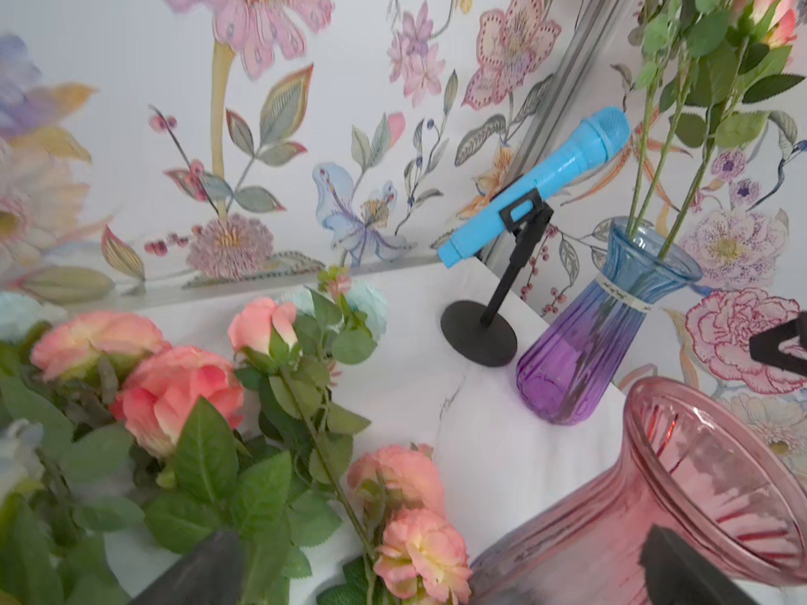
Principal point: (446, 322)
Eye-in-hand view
Using camera axes x forward, y left, z up, what displacement in cm would take the gripper's fingertips to the blue microphone? -> (32.5, -15.7, 22.1)
Tell me where the pink rose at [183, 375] is, measured from the fingertips: x, y, z in cm, camera axes x forward, y left, z up. -> (17.3, 16.8, 1.6)
